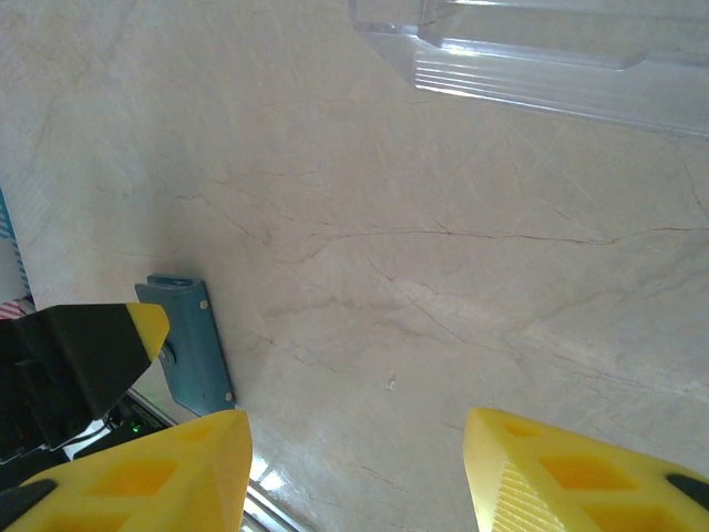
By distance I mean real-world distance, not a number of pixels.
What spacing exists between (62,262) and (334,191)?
14.95 inches

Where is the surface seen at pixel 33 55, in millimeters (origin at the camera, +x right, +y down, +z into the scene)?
(-254, -170, 347)

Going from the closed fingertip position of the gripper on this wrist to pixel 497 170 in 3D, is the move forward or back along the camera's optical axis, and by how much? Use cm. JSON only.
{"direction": "forward", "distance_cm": 7.0}

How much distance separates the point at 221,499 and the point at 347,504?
0.806ft

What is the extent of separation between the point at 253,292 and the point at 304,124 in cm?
11.4

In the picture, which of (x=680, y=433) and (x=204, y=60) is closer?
(x=680, y=433)

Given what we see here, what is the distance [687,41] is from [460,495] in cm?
21.5

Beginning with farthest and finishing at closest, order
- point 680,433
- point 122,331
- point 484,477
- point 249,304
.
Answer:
point 249,304
point 122,331
point 680,433
point 484,477

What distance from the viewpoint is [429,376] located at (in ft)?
0.70

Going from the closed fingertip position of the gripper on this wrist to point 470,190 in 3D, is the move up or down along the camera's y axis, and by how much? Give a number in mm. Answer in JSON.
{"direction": "up", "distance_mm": 66}

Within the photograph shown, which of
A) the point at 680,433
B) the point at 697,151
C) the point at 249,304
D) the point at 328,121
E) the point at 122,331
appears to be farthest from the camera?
the point at 249,304

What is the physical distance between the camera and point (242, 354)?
0.30 meters

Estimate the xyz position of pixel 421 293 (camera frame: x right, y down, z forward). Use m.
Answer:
(0.033, 0.012, 0.201)

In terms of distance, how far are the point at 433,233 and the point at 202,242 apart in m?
0.17

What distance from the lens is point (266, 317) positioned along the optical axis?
10.85 inches

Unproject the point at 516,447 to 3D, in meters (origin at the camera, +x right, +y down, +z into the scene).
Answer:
(0.028, 0.030, 0.071)

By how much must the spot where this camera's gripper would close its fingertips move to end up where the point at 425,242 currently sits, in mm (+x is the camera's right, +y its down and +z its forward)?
(32, -46, 98)

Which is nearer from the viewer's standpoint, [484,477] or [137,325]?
[484,477]

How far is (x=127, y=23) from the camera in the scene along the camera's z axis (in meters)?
0.26

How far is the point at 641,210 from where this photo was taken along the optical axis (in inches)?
5.52

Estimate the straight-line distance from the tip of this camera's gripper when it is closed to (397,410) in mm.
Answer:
149

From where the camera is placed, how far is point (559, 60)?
0.460ft

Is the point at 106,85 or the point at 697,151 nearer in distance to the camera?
the point at 697,151

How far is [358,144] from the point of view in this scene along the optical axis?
0.641 feet

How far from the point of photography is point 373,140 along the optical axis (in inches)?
7.48

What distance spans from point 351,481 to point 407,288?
0.15 m

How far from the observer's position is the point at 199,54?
237 millimetres
